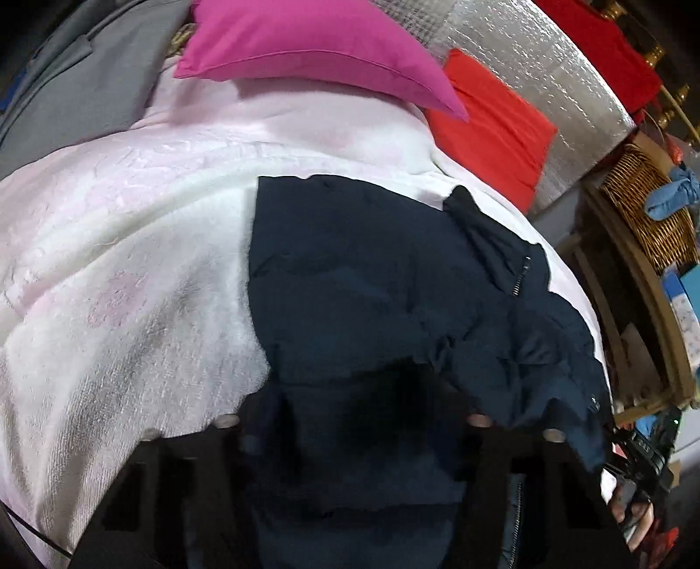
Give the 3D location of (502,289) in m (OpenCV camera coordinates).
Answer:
(0.151, -0.011, 0.235)

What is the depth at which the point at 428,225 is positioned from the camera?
0.223 meters

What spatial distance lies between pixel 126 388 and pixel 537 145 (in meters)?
0.922

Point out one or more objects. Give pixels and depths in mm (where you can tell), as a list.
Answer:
- dark navy padded jacket (385, 280)
- magenta pillow (306, 48)
- wicker basket (648, 210)
- red cushion (490, 127): 502 mm
- silver foil panel (516, 57)

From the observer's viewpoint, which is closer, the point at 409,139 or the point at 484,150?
the point at 409,139

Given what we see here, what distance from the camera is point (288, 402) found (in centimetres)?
10.7

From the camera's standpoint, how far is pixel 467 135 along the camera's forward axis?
49.8cm

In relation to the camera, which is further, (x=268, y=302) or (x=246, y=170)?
(x=246, y=170)

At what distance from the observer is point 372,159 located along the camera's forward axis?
0.320 metres

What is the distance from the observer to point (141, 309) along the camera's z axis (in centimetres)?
11.6

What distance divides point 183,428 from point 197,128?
0.307m

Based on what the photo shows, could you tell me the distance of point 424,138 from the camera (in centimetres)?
36.2

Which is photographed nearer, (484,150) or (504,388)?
(504,388)

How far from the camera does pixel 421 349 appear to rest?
4.87 inches

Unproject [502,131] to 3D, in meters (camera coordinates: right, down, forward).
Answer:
(0.394, -0.437, 0.509)

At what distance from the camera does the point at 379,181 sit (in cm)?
29.5

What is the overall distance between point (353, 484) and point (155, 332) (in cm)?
12.4

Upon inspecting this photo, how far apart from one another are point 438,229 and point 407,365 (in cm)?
15.6
